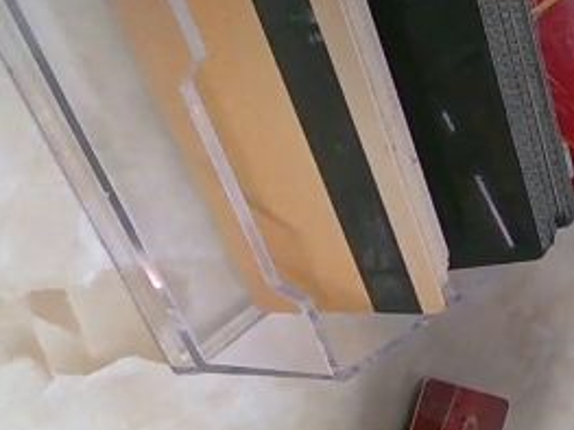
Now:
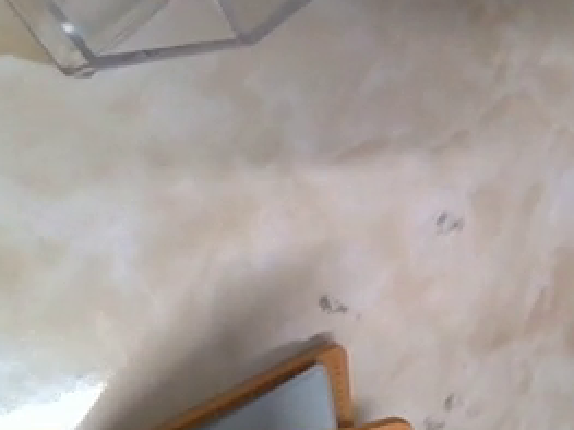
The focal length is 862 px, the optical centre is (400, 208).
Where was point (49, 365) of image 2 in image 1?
out of view
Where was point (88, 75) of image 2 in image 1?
[193, 374]
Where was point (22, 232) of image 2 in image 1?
out of view
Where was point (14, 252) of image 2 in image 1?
out of view
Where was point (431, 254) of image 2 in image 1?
out of view
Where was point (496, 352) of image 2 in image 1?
out of view
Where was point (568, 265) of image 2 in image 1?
out of view
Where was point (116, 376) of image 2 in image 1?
out of view
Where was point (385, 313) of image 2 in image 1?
out of view
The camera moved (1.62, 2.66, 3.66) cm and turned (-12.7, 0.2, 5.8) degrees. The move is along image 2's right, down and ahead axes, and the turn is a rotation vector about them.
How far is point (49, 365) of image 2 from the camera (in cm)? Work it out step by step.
Same point in image 1: out of view, so can't triangulate
Estimated depth ~ 19.5 cm
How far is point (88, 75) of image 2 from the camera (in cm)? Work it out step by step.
Same point in image 1: (193, 374)
Lens distortion: small
Corrected for the turn = (193, 374) rotated by (12.7, -0.2, -5.8) degrees = (202, 201)
Disparity in y = 201 - 75 = 126 px
Pixels from centre = 201 - 208 = -7 px
Depth = (focal length * move down - pixels from centre * move ahead) / disparity = (862 * 2.66 - (-7) * 3.66) / 126 = (2292.92 - (-25.62)) / 126 = 2318.54 / 126 = 18.4 cm
